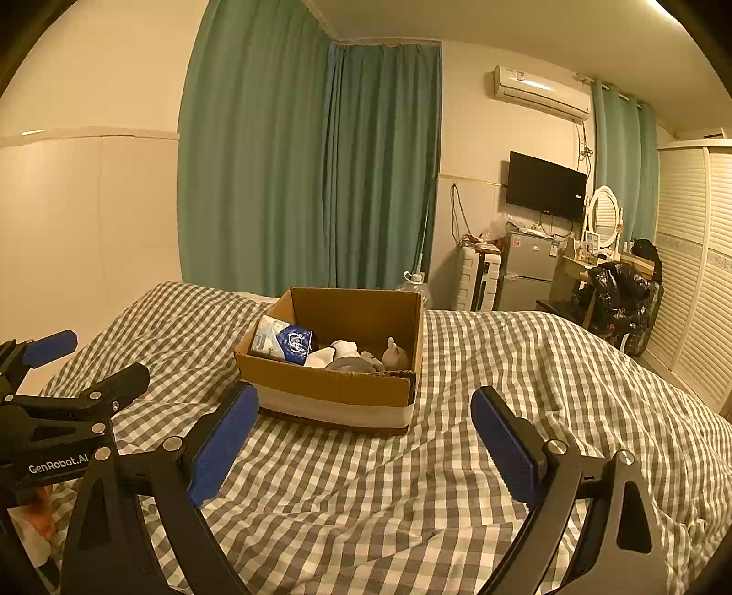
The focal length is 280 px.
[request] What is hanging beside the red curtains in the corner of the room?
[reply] The curtains in the room are green, not red, and an air conditioner hangs on the wall near them.
[request] Compute the norm of the vector from the surface at (349, 205) to the spot at (394, 355). (in centimetres)
[reply] 220.1 centimetres
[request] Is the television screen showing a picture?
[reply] No, it's dark.
[request] Work out whether the spot at (394, 355) or the surface at (349, 205) is the more distant one.
[reply] the surface at (349, 205)
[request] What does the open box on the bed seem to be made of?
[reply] It seems to be made of brown cardboard.
